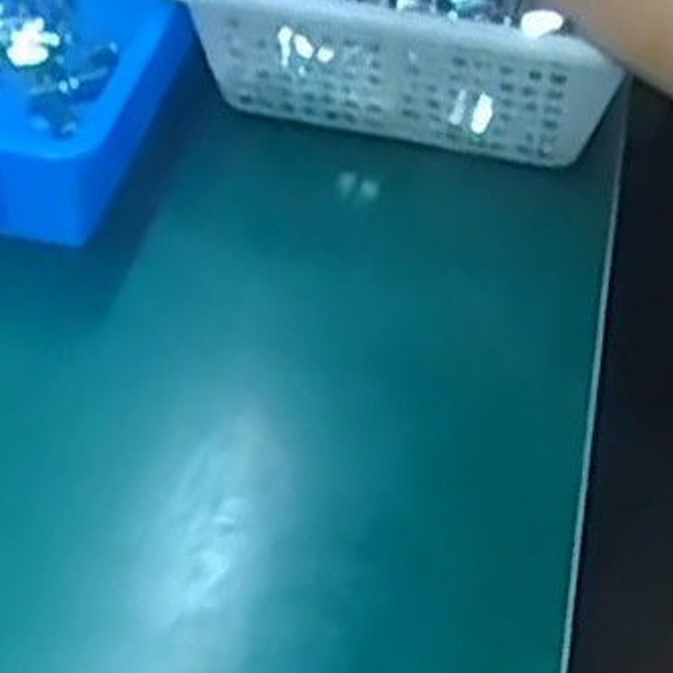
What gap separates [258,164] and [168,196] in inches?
1.90

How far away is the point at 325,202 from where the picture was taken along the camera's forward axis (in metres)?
0.668

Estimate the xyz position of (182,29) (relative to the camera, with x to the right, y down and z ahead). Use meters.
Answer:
(-0.071, -0.140, 0.634)

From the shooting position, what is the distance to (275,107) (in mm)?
664

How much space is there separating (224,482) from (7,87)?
0.860 ft

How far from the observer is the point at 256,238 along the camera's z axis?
0.656 metres

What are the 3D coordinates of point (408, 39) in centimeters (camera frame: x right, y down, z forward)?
(3.1, -13.0, 61.5)

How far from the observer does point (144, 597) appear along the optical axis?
1.610 feet

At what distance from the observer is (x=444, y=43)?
0.609 meters

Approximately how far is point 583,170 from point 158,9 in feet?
0.682

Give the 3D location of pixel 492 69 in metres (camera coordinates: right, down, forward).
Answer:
(0.068, -0.116, 0.612)

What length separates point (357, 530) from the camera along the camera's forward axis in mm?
498

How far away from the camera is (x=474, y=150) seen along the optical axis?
2.156 ft

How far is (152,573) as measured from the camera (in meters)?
0.498

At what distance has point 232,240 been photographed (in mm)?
654

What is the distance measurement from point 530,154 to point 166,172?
170 millimetres
